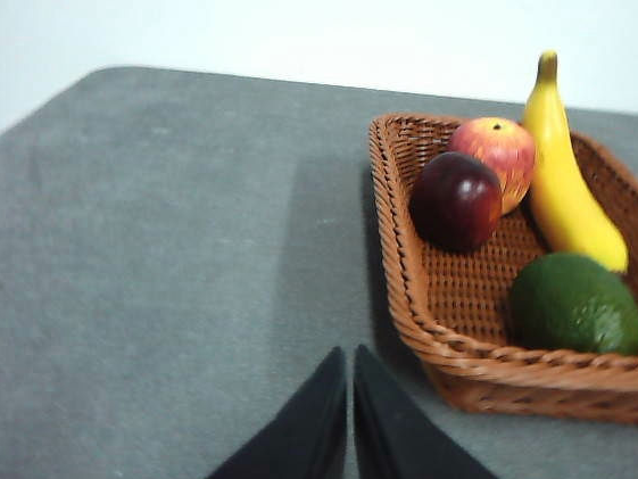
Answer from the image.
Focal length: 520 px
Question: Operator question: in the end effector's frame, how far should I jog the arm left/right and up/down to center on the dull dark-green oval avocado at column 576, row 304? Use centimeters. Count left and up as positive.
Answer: (-10.6, -4.5)

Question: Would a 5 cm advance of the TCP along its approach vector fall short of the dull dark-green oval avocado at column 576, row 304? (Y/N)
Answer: Y

